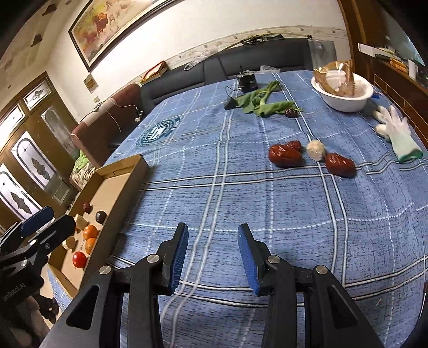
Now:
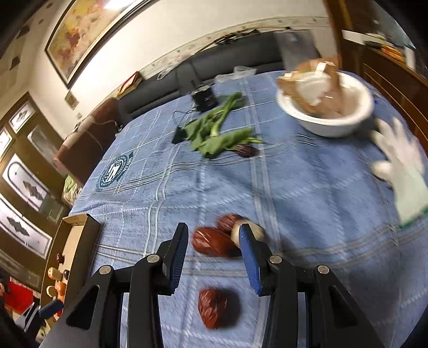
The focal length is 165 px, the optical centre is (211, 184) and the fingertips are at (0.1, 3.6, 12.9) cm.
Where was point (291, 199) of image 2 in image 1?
[327, 138]
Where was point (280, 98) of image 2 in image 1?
[313, 84]
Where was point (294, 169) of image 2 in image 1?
[326, 124]
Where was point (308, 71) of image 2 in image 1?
[331, 68]
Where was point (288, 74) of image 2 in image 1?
[319, 68]
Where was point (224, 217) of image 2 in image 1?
[289, 142]
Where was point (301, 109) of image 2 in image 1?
[327, 91]
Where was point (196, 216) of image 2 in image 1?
[263, 146]
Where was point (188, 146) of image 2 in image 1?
[241, 111]
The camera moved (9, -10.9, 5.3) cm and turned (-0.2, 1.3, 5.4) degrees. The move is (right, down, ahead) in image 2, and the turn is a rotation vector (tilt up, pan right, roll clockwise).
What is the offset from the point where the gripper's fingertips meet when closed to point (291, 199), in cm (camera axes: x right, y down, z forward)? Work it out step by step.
Match in image 1: (327, 138)
Lens distortion: too large to triangulate
Depth by eye ≈ 16.2 cm
Right of the camera ≈ 8.7 cm
Down from the camera ≈ 1.6 cm
From the fingertips = (right, down, depth) − fingertips = (8.7, 1.6, 16.2) − (0.1, 3.6, 12.9) = (8.6, -2.0, 3.3) cm
Would closing now pinch that exact spot? no
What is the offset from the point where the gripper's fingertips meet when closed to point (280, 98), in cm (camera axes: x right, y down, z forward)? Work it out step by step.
Match in image 1: (313, 84)
Lens distortion: too large to triangulate
Depth by eye ≈ 20.6 cm
Right of the camera ≈ 10.2 cm
Down from the camera ≈ -12.8 cm
From the fingertips = (right, down, depth) − fingertips = (10.2, -12.8, 20.6) − (0.1, 3.6, 12.9) = (10.1, -16.4, 7.7) cm
Would closing now pinch that exact spot? no
